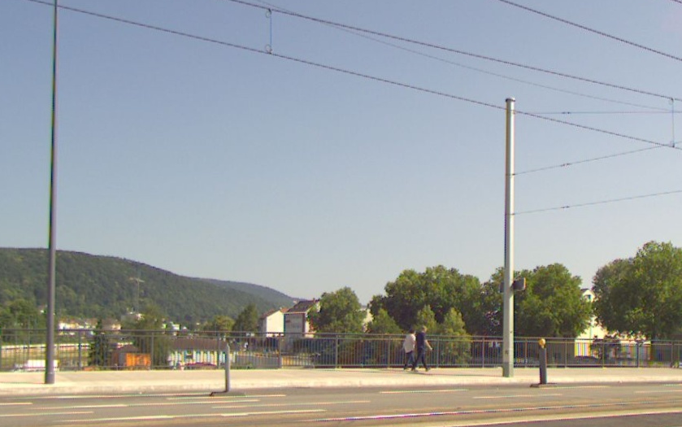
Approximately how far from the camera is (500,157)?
29.5 m

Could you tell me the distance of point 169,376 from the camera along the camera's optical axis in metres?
22.3

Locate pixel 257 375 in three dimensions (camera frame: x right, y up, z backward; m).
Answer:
(-2.47, -4.56, -23.20)

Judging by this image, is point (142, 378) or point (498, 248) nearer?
point (142, 378)

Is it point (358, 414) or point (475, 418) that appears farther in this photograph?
point (358, 414)

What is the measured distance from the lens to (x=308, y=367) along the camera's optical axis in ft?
88.0

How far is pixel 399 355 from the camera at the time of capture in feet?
98.5

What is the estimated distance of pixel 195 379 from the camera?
22.3m

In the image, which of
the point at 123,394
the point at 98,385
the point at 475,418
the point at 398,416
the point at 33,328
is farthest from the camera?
the point at 33,328

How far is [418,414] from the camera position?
11.4 meters

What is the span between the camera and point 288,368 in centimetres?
2588

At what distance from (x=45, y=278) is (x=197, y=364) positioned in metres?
7.03

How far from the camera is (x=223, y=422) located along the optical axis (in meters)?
10.3

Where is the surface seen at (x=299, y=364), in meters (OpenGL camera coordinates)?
(-1.47, -5.11, -27.81)

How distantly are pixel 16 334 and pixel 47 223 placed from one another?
5212mm

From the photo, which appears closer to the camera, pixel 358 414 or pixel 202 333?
pixel 358 414

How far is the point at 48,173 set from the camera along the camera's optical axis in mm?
21890

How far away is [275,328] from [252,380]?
6137 millimetres

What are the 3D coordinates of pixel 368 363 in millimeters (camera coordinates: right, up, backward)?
(1067, -5484, -30266)

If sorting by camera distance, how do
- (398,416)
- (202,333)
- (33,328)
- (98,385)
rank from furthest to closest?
1. (202,333)
2. (33,328)
3. (98,385)
4. (398,416)

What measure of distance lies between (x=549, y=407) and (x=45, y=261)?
14426mm

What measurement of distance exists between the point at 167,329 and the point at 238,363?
275 centimetres

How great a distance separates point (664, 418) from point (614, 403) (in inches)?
77.9
